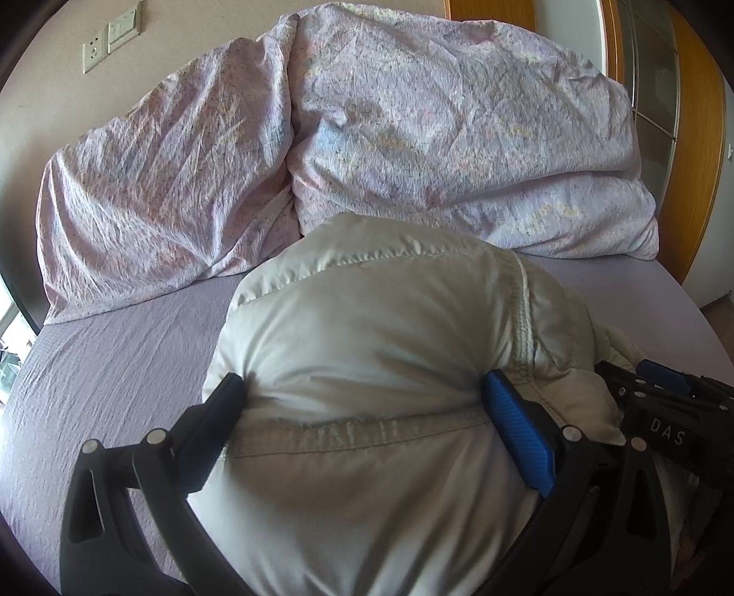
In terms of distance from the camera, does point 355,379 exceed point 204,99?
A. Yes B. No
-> B. No
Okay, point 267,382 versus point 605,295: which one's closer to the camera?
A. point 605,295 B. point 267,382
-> B. point 267,382
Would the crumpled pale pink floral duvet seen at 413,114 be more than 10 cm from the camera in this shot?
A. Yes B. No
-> A. Yes
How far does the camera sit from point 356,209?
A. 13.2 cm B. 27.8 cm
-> B. 27.8 cm
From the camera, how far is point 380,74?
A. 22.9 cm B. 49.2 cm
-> A. 22.9 cm
